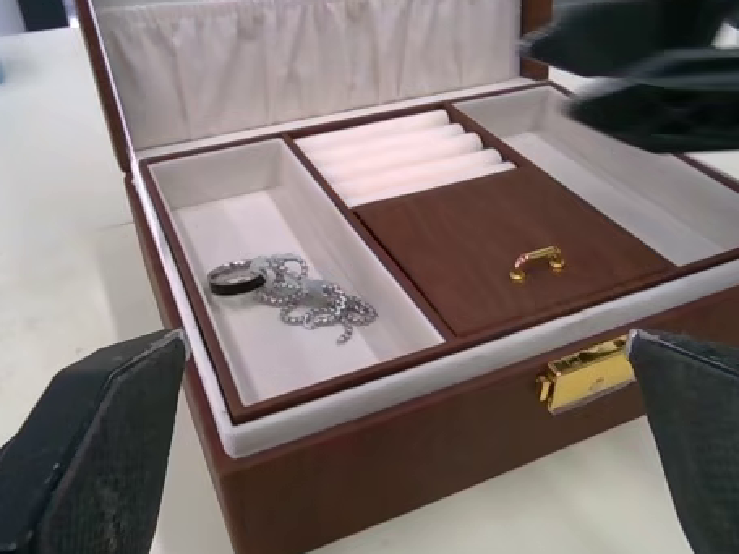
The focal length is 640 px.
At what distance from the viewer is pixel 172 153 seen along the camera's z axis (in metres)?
0.297

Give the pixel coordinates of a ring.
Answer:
[234, 276]

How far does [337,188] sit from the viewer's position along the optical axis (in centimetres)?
27.8

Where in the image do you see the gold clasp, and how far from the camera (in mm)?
[584, 373], 191 mm

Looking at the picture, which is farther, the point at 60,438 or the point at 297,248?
the point at 297,248

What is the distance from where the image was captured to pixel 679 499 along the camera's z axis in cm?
8.9

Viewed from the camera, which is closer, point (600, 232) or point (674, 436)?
point (674, 436)

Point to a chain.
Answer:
[315,303]

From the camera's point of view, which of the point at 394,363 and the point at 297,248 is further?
the point at 297,248

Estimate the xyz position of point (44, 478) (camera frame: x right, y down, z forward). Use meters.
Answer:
(-0.031, 0.019, 0.060)

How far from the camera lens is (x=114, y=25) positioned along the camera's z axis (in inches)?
11.38

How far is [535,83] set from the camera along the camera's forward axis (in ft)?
1.176

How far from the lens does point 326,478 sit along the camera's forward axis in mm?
174

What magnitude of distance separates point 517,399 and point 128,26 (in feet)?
0.785

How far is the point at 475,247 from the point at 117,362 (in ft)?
0.542

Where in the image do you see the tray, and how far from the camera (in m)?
(452,232), 0.237 m

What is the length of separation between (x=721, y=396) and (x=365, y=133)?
0.254 meters

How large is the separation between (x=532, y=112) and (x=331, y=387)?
234 millimetres

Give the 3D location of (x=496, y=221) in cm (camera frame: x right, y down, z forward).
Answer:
(4.8, -2.1, 24.2)

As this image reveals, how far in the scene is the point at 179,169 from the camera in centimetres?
29.8

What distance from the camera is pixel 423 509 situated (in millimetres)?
206
